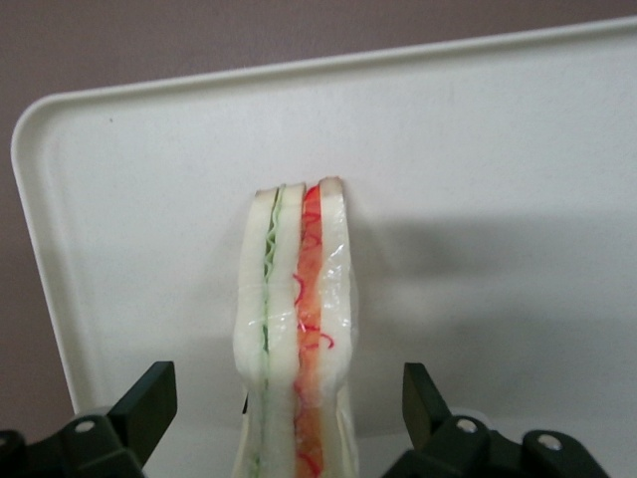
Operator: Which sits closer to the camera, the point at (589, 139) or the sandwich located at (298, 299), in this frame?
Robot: sandwich located at (298, 299)
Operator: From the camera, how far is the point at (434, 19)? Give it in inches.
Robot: 7.3
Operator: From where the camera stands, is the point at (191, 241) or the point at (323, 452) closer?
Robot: point at (323, 452)
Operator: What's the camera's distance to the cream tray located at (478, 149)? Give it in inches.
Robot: 7.7
